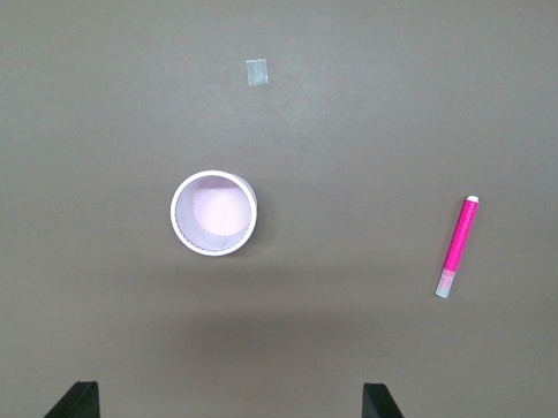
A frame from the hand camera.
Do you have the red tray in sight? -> No
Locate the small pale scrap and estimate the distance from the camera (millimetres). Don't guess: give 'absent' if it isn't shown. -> (257, 73), 542mm
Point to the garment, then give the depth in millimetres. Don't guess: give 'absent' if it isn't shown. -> absent
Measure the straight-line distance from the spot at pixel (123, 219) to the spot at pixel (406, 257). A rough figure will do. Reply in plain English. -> Just about 362mm.
